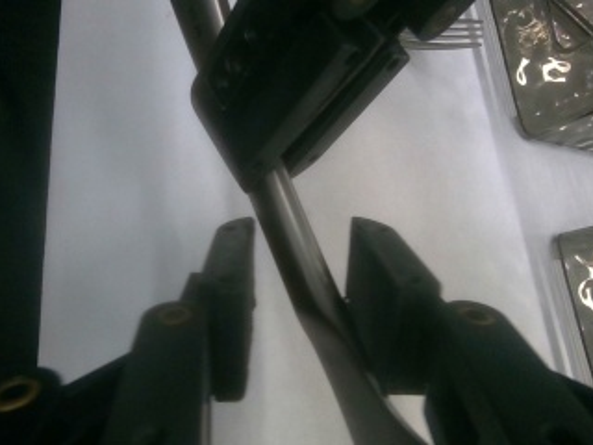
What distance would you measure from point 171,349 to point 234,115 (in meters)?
0.045

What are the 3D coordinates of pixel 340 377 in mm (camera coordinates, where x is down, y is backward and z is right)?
(29, -75, 8)

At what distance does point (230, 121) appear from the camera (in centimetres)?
8.0

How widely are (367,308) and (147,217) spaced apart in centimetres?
7.6

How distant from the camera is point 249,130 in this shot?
7.7 centimetres

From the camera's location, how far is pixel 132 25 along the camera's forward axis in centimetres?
13.7

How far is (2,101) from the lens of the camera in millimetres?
152

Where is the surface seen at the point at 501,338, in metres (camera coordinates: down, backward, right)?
(0.018, -0.063, 0.031)

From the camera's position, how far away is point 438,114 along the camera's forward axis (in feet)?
0.703

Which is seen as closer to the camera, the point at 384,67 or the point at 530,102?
the point at 384,67

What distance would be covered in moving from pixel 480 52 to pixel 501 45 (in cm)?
1.8

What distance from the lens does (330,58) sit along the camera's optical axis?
6.3cm

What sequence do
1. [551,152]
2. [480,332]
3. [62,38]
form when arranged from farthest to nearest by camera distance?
[551,152] > [62,38] > [480,332]

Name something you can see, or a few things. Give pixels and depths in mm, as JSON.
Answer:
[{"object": "handle", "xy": [295, 251], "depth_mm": 75}]

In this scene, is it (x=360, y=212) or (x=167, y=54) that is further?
(x=360, y=212)

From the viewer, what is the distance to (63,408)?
51mm

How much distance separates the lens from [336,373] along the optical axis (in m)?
0.076

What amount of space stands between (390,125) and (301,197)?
0.219ft
